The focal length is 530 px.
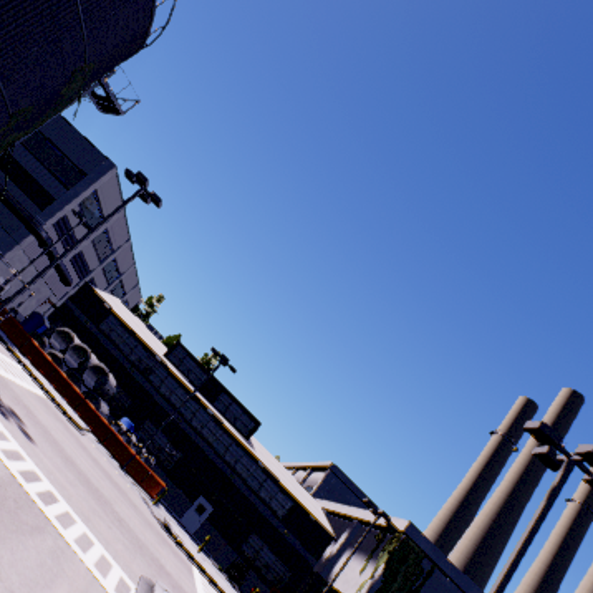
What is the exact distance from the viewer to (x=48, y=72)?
14.6 metres

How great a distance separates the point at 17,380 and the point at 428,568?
28601 mm

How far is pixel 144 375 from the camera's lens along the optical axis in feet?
153

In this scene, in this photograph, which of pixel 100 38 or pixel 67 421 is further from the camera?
pixel 67 421

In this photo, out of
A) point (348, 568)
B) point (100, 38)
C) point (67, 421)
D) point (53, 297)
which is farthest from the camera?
point (53, 297)

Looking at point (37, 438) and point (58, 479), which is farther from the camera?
point (37, 438)

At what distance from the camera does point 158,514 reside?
112ft

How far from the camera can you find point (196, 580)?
88.7 feet

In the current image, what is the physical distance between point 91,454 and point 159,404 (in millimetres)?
17484

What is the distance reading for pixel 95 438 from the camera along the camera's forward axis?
36829mm

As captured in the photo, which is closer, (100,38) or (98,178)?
(100,38)

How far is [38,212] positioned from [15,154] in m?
5.95

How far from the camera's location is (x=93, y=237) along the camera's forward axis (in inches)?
1892

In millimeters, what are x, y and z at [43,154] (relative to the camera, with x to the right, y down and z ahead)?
(-21297, -11807, 40521)

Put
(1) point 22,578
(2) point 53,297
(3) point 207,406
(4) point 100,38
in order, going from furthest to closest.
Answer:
(2) point 53,297 > (3) point 207,406 > (4) point 100,38 > (1) point 22,578

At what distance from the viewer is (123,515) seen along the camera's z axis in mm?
22254

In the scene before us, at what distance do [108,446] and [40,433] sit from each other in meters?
17.7

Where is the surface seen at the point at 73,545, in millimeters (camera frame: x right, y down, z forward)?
(-5145, 5566, 12358)

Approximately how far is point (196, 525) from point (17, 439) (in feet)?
113

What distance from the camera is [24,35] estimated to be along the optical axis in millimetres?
12615

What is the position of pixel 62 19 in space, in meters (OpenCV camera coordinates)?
(-6.70, -7.92, 13.30)

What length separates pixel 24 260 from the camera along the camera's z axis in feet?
134

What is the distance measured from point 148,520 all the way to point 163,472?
681 inches
